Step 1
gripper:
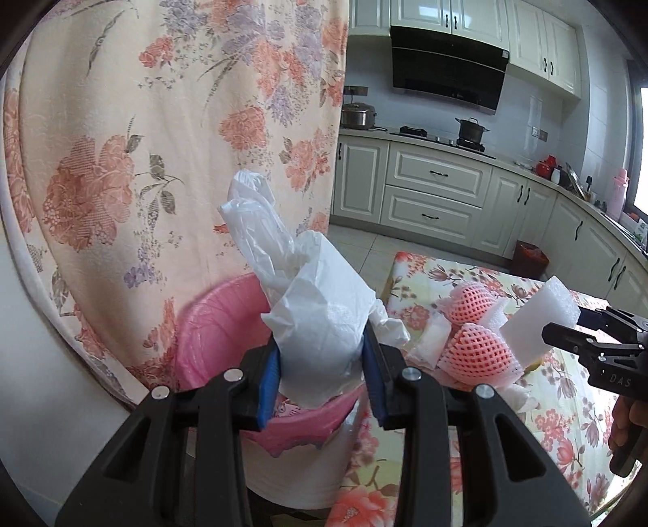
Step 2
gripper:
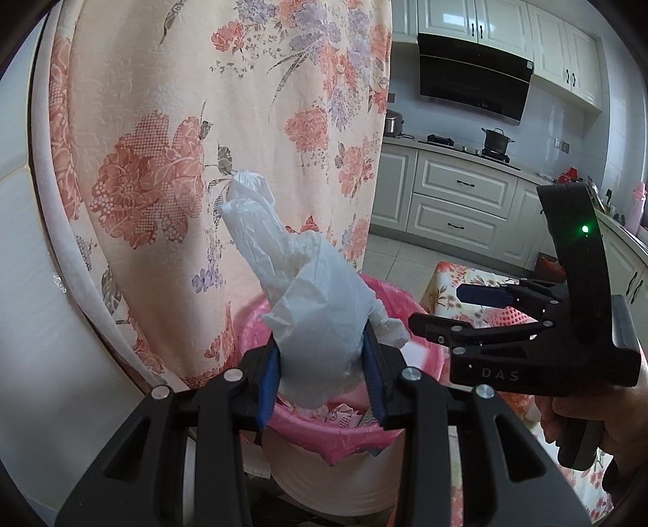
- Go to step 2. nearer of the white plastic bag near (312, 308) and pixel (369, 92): the white plastic bag near (312, 308)
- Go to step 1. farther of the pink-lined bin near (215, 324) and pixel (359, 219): pixel (359, 219)
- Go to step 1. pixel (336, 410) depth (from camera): 201 millimeters
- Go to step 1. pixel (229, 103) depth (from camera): 262 millimeters
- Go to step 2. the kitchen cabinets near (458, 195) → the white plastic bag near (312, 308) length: 1759 millimeters
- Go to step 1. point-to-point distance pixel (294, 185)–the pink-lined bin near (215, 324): 319 millimeters
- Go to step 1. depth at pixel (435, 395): 63 millimeters
